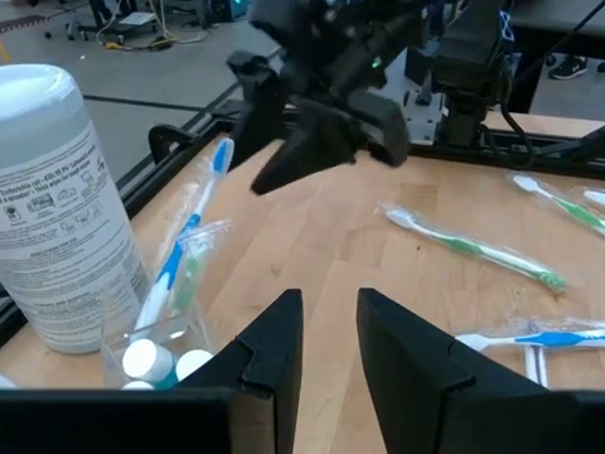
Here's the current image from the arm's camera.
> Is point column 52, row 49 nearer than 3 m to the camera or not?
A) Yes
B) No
B
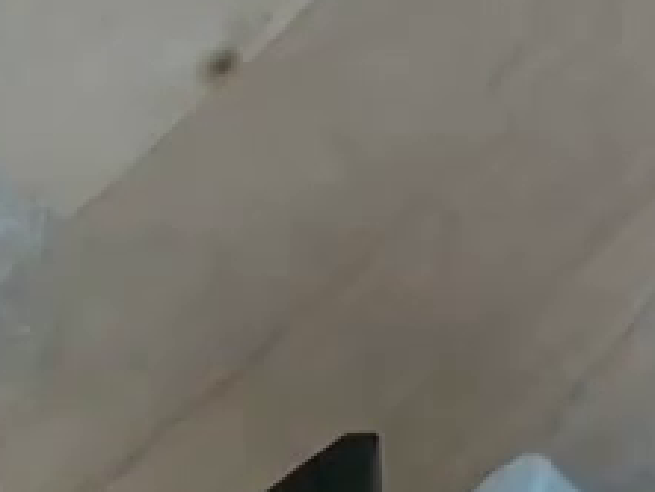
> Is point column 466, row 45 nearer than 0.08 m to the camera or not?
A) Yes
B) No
B
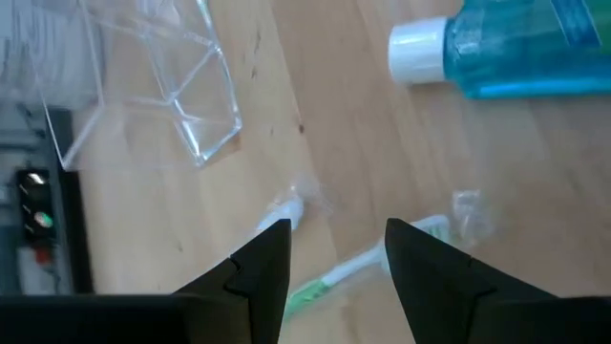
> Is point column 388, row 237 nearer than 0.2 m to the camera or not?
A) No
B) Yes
B
